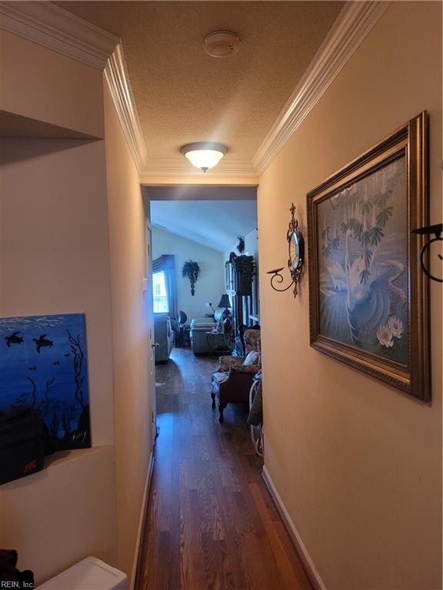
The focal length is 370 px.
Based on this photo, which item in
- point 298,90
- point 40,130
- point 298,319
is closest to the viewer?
point 40,130

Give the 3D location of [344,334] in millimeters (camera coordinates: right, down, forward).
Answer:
(467, 151, 1396)

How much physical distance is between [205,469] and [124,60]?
9.42ft

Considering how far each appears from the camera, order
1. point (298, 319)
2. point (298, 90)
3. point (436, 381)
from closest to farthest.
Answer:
point (436, 381), point (298, 90), point (298, 319)

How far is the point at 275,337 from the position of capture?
2.49 m

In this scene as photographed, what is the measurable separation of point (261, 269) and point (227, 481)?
65.8 inches

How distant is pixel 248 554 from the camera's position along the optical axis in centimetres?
210

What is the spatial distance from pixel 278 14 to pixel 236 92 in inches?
20.6

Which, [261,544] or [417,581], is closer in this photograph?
[417,581]

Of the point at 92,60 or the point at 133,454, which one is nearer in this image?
the point at 92,60

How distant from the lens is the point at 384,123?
3.61ft

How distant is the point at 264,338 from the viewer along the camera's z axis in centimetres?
284

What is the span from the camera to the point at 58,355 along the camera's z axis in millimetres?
1312

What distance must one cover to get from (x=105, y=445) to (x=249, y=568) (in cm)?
126

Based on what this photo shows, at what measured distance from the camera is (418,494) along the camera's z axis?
3.29ft

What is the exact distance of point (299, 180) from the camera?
188cm

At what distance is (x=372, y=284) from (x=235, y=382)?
120 inches

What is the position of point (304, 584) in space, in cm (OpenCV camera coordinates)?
(42, 148, 187)

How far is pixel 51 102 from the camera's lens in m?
1.21

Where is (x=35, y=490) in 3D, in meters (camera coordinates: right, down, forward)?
(-0.62, 0.66, 1.23)

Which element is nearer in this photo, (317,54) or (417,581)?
(417,581)

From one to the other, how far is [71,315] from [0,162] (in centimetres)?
58

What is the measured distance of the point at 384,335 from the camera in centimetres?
112
